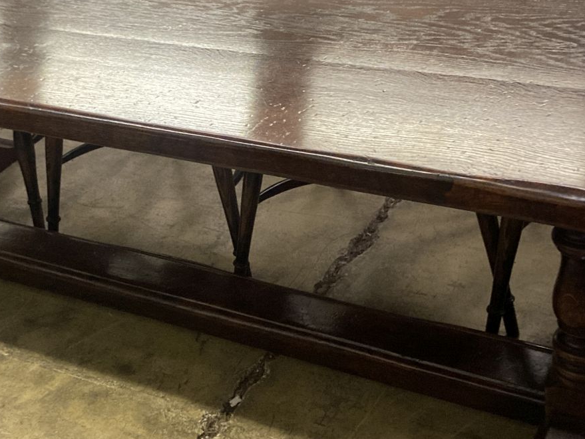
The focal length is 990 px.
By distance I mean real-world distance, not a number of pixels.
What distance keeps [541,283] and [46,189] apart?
120 centimetres

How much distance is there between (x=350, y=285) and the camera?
2125mm

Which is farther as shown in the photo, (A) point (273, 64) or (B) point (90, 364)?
(B) point (90, 364)

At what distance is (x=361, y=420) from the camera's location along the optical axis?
1790 mm

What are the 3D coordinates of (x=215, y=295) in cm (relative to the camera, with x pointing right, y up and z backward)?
(-15, -15, -194)

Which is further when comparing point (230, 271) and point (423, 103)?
point (230, 271)

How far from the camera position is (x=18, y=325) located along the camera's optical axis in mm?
2095

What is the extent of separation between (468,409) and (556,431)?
0.30 m

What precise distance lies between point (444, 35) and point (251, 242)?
1070 mm

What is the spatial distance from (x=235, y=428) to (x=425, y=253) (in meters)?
0.64

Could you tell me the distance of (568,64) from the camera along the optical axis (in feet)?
3.88

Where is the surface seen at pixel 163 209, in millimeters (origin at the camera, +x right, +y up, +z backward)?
(-320, 24, -2439)

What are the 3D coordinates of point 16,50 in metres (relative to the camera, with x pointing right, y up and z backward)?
(-0.39, 0.24, -1.37)

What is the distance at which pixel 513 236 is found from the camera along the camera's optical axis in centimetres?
171

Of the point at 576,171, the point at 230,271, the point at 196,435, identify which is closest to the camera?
the point at 576,171

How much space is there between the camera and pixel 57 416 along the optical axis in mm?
1851

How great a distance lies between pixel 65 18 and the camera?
146 cm

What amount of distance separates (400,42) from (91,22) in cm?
47

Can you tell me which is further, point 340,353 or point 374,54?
point 340,353

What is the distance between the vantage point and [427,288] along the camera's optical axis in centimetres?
209

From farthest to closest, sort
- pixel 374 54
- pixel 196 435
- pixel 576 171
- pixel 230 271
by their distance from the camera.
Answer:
pixel 230 271 → pixel 196 435 → pixel 374 54 → pixel 576 171

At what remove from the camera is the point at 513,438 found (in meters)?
1.73

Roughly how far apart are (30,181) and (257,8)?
1.02 metres
